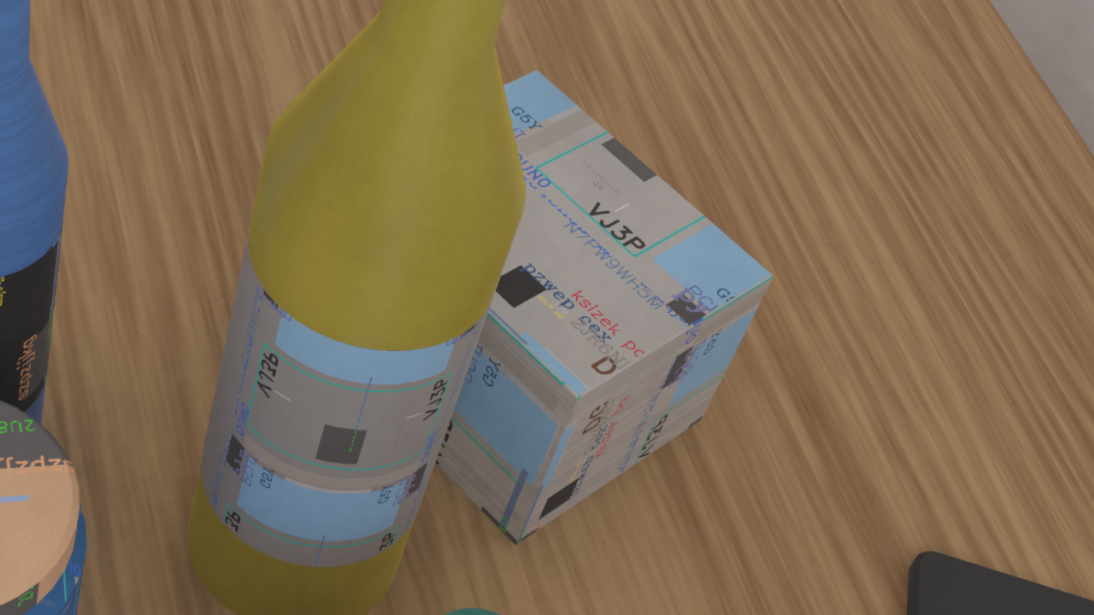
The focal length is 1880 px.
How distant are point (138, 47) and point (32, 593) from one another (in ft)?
1.238

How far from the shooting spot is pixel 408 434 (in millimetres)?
578

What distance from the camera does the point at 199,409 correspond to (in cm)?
70.1

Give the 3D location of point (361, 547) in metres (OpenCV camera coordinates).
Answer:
(-0.061, 0.079, 0.618)

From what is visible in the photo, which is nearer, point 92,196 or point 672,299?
point 672,299

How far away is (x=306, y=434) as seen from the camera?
0.570 meters

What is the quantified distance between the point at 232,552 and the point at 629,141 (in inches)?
12.74

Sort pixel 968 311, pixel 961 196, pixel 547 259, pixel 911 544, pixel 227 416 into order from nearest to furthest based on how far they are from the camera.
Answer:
1. pixel 227 416
2. pixel 547 259
3. pixel 911 544
4. pixel 968 311
5. pixel 961 196

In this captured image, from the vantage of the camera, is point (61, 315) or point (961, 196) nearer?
point (61, 315)

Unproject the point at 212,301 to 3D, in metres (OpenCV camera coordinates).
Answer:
(-0.131, -0.002, 0.738)

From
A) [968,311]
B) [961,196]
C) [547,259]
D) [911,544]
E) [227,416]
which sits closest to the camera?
[227,416]

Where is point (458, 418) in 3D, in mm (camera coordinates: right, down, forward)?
(-32, 40, 688)

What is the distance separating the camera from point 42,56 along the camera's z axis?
2.644ft

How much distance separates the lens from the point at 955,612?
71.9cm

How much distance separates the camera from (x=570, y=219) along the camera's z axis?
2.270 ft

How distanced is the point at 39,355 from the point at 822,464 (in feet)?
1.044

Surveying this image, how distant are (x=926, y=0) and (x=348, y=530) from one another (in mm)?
542

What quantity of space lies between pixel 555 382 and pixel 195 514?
0.431 feet

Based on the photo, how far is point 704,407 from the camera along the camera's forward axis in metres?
0.754

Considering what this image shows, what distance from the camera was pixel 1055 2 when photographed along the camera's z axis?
1.107m

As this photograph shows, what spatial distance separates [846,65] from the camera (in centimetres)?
95.4
